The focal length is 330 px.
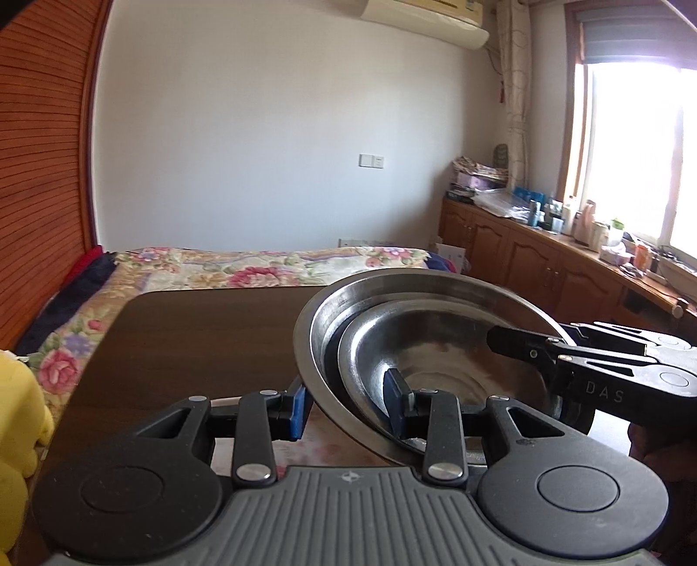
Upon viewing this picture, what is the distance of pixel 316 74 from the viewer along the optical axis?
65.94 inches

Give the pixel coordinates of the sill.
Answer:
(532, 230)

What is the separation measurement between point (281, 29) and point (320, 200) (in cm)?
122.9

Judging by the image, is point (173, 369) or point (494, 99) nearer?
point (173, 369)

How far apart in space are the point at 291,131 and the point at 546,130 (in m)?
1.657

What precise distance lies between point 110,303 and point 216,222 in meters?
1.313

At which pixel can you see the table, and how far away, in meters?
(196,331), 0.362 meters

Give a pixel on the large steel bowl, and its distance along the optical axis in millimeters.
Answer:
(324,313), 181 millimeters

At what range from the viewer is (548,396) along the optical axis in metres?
0.158

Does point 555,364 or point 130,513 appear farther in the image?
point 555,364

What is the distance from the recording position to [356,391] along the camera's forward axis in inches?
5.64

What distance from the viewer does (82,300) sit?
0.700 meters

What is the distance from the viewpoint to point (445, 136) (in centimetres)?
206.1

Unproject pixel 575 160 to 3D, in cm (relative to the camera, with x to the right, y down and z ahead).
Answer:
(136.2, -86.6, 150.4)

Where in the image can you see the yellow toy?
[17,418]

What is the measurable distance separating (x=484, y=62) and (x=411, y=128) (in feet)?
2.959

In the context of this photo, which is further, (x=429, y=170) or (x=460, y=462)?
(x=429, y=170)

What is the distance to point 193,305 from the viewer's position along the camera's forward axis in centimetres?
41.7

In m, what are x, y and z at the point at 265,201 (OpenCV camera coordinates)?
(-0.571, -0.650, 1.976)

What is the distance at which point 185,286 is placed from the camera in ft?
3.351

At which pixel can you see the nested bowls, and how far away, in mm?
[435,348], 213 mm

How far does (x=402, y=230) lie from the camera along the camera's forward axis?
2.321 meters
